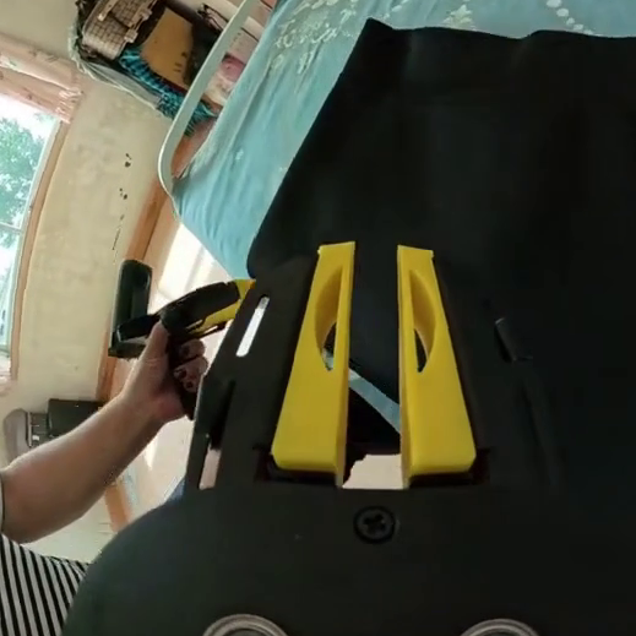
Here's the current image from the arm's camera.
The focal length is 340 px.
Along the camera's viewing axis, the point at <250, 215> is 59 cm out.
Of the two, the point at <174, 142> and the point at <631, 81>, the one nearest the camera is the point at <631, 81>.
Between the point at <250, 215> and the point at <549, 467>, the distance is 60 cm.
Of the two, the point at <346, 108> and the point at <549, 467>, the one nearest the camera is the point at <549, 467>.
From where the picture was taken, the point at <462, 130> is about 26 cm away.
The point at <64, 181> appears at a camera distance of 231 cm.
